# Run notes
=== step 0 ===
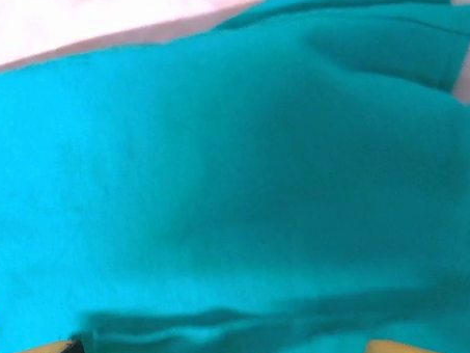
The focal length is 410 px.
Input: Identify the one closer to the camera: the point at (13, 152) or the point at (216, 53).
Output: point at (216, 53)
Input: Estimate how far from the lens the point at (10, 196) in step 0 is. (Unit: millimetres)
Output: 179
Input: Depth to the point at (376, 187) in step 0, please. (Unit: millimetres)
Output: 127
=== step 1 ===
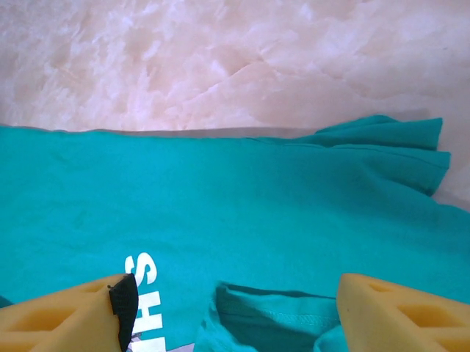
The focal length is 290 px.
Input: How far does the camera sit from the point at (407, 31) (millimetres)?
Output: 196
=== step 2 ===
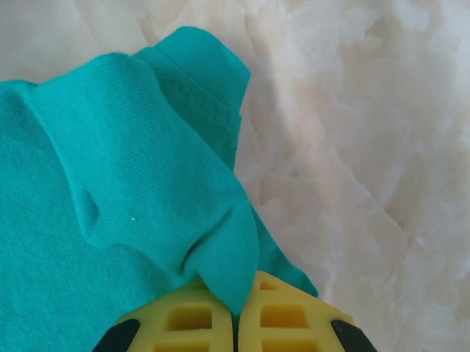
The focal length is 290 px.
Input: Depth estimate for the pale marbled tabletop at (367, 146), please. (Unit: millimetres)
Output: 153
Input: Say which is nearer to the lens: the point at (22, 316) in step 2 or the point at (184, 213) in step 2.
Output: point at (184, 213) in step 2
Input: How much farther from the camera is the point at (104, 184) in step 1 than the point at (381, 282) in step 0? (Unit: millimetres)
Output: 158
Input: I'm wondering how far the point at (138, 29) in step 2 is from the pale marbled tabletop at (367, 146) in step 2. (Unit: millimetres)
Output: 124
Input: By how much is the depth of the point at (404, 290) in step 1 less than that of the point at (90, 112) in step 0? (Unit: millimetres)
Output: 92
